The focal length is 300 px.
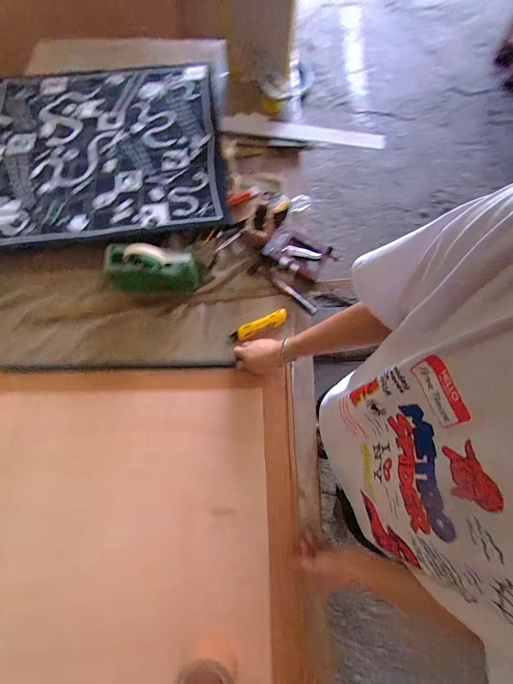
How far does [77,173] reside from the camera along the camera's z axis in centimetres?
85.6

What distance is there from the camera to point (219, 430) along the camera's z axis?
68.2cm

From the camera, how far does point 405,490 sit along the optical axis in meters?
0.325

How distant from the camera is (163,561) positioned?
634 millimetres

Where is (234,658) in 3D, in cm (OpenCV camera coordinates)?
(-4.0, 57.0, 53.9)

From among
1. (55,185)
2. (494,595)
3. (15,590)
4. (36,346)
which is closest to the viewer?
(494,595)

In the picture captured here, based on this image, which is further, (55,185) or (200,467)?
(55,185)

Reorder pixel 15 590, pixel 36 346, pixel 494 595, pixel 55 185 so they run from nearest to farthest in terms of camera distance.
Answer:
pixel 494 595
pixel 15 590
pixel 36 346
pixel 55 185

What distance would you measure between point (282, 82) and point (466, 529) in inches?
44.72

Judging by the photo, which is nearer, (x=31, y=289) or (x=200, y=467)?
(x=200, y=467)

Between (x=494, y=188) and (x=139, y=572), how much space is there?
112.97 inches

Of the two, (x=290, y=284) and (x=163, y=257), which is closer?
(x=163, y=257)

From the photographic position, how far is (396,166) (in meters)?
2.002

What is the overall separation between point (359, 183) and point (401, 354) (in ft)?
6.163

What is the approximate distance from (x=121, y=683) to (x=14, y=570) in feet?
0.967

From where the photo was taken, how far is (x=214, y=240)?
0.781m

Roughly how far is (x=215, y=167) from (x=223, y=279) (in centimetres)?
34.4

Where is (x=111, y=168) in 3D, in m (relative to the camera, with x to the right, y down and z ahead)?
(-0.418, -0.501, 0.863)

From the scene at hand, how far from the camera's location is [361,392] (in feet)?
1.316

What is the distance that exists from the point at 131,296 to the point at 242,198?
0.416m

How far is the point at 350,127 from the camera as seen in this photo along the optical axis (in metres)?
2.135

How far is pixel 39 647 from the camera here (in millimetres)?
558

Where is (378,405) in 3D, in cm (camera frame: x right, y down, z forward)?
(15.0, 7.8, 36.8)
